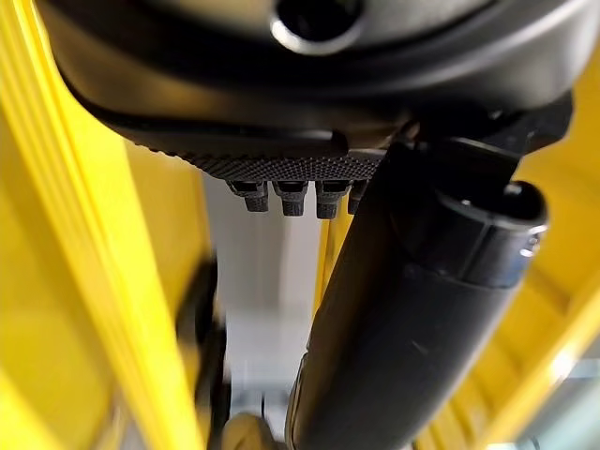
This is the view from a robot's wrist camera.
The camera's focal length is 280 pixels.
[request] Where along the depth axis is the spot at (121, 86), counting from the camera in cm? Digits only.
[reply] 6.0
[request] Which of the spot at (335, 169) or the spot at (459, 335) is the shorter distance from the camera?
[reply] spot at (459, 335)
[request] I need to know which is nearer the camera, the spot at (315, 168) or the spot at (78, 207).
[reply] spot at (315, 168)
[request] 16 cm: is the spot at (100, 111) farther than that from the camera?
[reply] no
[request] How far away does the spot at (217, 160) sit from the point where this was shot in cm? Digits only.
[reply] 8.1
